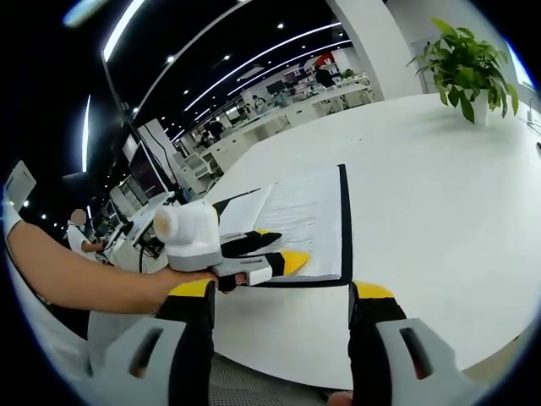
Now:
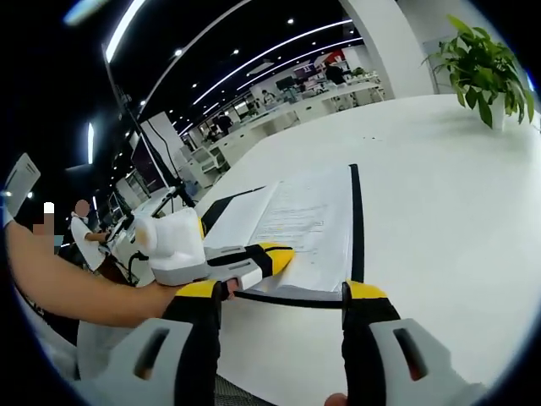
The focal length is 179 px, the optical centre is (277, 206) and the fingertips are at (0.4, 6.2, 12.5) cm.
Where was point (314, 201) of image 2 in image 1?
[306, 199]
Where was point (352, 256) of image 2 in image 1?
[342, 245]
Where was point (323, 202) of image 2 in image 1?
[314, 199]
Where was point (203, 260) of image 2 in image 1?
[218, 248]
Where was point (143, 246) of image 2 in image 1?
[163, 234]
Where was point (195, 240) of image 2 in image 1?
[213, 228]
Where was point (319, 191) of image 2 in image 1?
[310, 190]
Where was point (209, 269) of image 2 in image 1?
[221, 259]
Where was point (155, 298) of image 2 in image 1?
[169, 283]
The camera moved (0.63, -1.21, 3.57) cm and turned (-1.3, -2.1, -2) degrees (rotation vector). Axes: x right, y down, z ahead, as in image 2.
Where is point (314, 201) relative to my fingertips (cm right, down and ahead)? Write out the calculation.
In image 1: (306, 199)
Lens distortion: small
Corrected for the turn = (306, 199) rotated by (1.3, 2.1, 2) degrees = (313, 196)
Disparity in y = 196 − 201 = -5 px, too small to triangulate
Estimated depth ≈ 33.3 cm
Right of the camera = (x − centre x) × depth ÷ focal length = (314 − 277) × 33.3 ÷ 179 = 6.9 cm
Down from the camera = (y − centre y) × depth ÷ focal length = (201 − 206) × 33.3 ÷ 179 = -0.9 cm
Offset = (right, down, depth) − fingertips = (6.9, -0.9, 33.3) − (0.4, 6.2, 12.5) = (6.5, -7.1, 20.8) cm
Is that point where the fingertips would close? no
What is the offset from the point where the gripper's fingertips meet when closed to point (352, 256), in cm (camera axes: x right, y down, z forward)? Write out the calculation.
In image 1: (342, 245)
Lens distortion: too large to triangulate
Estimated depth ≈ 20.9 cm
Right of the camera ≈ 9.7 cm
Down from the camera ≈ 6.4 cm
Offset = (right, down, depth) − fingertips = (9.7, 6.4, 20.9) − (0.4, 6.2, 12.5) = (9.3, 0.2, 8.4) cm
Is that point where the fingertips would close? no
